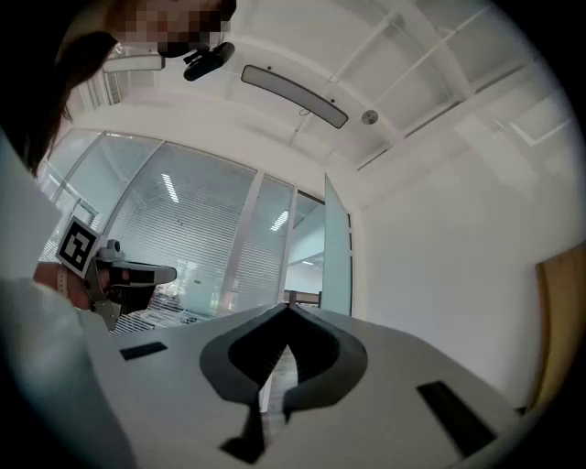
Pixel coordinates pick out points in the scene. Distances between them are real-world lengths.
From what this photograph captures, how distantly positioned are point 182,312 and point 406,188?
8.925 feet

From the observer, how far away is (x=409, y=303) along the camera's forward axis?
110.0cm

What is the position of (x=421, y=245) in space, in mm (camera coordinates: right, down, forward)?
(1393, 116, 1170)

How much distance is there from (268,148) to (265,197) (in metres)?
0.787

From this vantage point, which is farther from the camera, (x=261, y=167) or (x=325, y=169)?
(x=325, y=169)

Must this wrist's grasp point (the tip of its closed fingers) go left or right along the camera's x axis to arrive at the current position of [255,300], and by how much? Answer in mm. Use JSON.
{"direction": "left", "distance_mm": 294}

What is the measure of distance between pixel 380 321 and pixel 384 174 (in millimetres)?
2163

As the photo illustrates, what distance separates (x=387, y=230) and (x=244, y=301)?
6.092ft

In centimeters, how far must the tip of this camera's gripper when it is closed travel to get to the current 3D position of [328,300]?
96.6

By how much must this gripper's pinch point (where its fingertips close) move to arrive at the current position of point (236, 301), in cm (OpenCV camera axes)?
(-43.2, 47.2, 88.1)

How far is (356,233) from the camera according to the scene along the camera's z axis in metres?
1.884

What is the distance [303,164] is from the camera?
6.036ft

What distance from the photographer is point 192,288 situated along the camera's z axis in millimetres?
865

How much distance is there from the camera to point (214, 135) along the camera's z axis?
1.342 metres

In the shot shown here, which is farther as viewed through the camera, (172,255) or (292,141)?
(292,141)

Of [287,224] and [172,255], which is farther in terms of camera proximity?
[287,224]

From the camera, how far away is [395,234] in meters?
1.509

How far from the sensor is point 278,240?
1.321 m

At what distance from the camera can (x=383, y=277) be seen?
1.485 meters

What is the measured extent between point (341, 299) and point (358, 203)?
1597 millimetres

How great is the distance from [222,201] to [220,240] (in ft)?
1.202

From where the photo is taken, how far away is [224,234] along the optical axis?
3.623 ft

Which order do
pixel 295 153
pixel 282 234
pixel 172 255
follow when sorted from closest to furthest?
pixel 172 255
pixel 282 234
pixel 295 153

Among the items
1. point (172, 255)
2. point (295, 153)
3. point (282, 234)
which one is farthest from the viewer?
point (295, 153)

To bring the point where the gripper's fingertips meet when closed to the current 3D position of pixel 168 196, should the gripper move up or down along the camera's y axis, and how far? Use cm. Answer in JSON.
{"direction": "up", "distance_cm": 39.3}

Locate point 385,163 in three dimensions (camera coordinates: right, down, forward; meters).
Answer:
(1.586, -1.217, 1.934)

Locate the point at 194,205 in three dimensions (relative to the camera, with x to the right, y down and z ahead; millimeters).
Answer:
(-850, -257, 1045)
